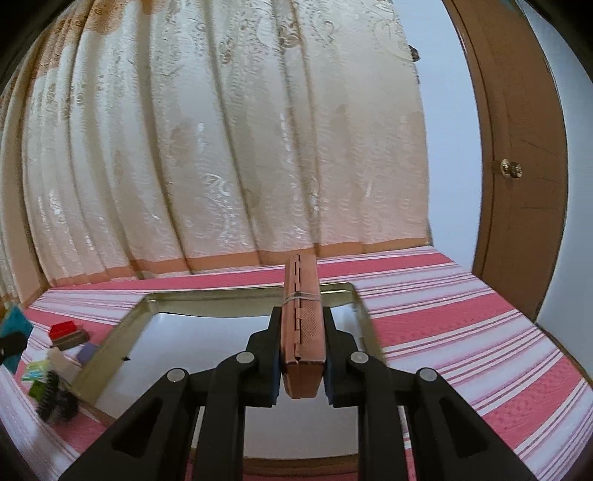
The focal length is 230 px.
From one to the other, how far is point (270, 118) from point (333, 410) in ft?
1.346

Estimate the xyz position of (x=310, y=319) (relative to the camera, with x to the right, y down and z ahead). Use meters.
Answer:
(0.004, 0.026, 0.091)

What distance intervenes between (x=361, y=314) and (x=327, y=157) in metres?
0.261

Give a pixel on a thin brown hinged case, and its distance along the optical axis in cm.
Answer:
[302, 326], 8.9 cm

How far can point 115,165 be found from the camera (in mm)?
352

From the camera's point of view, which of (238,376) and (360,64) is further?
(360,64)

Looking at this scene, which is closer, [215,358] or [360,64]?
[215,358]

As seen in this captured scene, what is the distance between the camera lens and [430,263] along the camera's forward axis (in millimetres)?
390

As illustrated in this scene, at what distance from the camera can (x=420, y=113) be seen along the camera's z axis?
32.6cm

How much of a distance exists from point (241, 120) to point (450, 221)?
0.561 m

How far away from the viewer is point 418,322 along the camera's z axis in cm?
25.1

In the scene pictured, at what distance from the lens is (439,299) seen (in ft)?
0.937

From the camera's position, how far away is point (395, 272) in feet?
1.229

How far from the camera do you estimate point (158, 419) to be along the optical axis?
4.2cm

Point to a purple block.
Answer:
(89, 349)

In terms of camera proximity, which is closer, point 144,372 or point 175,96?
point 144,372

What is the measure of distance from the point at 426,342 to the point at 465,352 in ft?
0.169

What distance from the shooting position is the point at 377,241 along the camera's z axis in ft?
1.495

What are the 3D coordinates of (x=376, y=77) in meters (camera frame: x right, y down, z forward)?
(0.138, -0.320, 0.297)
